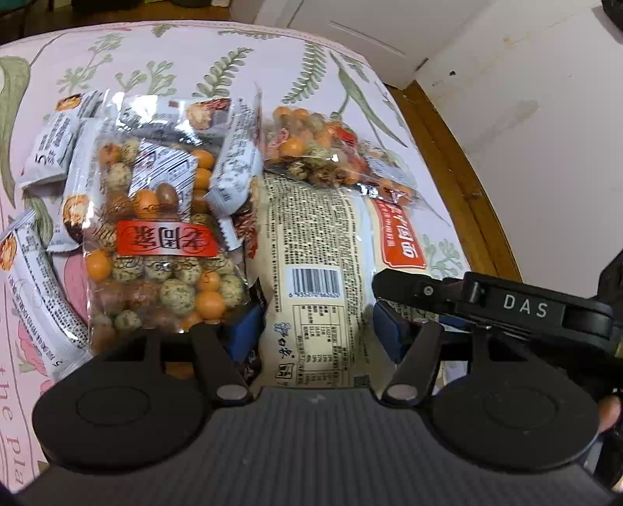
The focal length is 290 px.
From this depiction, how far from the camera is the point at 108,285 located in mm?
108

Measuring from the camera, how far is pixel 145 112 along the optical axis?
6.74 inches

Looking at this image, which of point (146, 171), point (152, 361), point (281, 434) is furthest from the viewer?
point (146, 171)

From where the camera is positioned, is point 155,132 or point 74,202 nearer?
point 74,202

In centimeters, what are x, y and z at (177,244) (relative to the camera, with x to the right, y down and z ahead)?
(-6.7, 0.0, 13.4)

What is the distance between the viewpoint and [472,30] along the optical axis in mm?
1059

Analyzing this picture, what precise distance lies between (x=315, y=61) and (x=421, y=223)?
253 millimetres

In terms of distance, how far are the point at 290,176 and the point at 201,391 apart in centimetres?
14.3

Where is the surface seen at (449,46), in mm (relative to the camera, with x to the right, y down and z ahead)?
(748, -1097, 1207)

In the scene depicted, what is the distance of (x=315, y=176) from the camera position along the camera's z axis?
18.3cm

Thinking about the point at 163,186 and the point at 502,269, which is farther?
the point at 502,269

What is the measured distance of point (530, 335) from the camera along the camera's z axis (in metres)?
0.090

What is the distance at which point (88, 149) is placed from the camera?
13.6cm

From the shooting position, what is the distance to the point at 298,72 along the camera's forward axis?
306 mm

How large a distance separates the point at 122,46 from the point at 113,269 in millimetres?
273

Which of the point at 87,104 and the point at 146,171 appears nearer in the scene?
the point at 146,171

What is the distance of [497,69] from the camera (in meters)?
1.028

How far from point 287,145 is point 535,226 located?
4.369 ft

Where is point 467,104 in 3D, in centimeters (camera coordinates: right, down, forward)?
(79.1, -72.6, 122.2)

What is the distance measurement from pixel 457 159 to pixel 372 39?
74.1cm

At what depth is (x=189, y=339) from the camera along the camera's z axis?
3.46 inches

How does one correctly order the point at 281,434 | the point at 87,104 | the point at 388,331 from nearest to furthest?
the point at 281,434
the point at 388,331
the point at 87,104

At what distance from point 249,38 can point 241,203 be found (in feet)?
0.967
